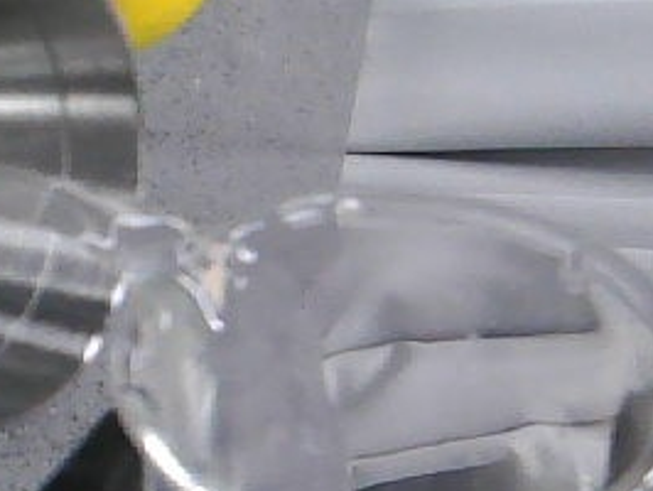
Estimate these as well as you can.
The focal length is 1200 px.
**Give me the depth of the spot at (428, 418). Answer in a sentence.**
Along the camera's viewing axis, the spot at (428, 418) is 0.127 metres out.

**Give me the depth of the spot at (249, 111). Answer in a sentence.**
Along the camera's viewing axis, the spot at (249, 111) is 0.549 metres out.

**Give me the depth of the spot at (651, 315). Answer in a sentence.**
Along the camera's viewing axis, the spot at (651, 315) is 0.105 metres out.

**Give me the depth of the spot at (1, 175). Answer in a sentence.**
Along the camera's viewing axis, the spot at (1, 175) is 0.131 metres out.

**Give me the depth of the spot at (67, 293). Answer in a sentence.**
Along the camera's viewing axis, the spot at (67, 293) is 0.133 metres out.

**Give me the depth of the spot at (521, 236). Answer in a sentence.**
Along the camera's viewing axis, the spot at (521, 236) is 0.112 metres out.

